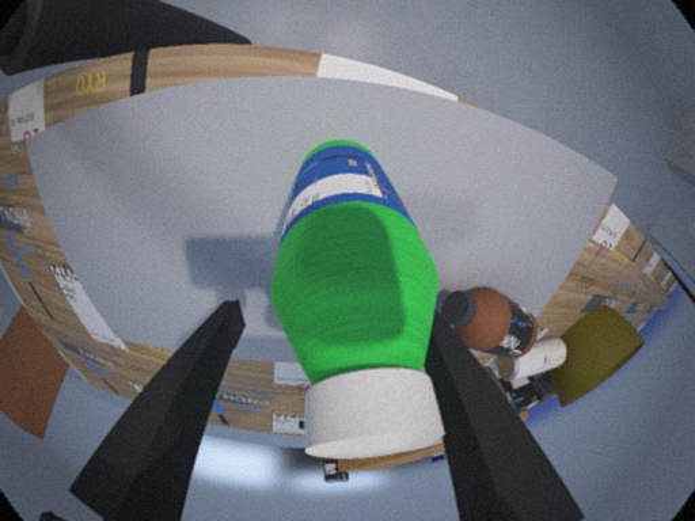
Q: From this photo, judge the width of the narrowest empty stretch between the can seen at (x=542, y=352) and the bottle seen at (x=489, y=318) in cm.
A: Approximately 7.8 centimetres
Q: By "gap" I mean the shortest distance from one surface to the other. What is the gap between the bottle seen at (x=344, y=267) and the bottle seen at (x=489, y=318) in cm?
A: Approximately 10.4 centimetres
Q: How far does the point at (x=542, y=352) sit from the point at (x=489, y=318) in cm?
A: Approximately 23.1 centimetres
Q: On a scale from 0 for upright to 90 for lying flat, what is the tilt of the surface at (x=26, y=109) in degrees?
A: Approximately 90°
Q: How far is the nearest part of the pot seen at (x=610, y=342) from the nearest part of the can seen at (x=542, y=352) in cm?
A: Approximately 1.8 centimetres
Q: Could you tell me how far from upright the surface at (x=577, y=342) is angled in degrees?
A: Approximately 14°
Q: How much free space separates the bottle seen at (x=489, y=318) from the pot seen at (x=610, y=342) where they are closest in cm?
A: Approximately 21.4 centimetres
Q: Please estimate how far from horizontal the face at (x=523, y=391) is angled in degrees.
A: Approximately 90°
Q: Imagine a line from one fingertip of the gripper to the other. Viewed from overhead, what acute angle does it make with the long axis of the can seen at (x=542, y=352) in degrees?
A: Approximately 6°
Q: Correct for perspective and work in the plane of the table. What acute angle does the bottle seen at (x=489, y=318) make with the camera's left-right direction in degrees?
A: Approximately 32°
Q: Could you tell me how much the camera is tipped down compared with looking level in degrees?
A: Approximately 51°
